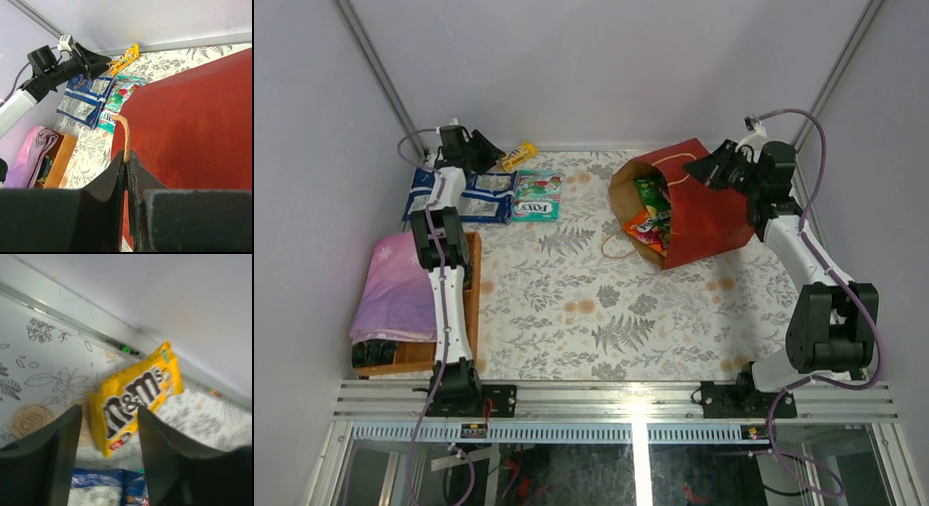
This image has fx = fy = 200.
Guess how far the metal rail at (x=49, y=309) is from the lens. Don't use digits.
sixteen centimetres
Guess how far point (x=119, y=378) is from the lens. Don't use digits.
seventeen centimetres
Guess how far point (x=242, y=394) is from the lens. Don't use digits.
forty-three centimetres
Guess how far point (x=92, y=282) is from the lens. Don't use digits.
fifteen centimetres
Guess how far point (x=194, y=377) is from the lens. Don't use digits.
thirty centimetres
Guess how far point (x=114, y=454) is from the lens. Don't use digits.
nineteen centimetres
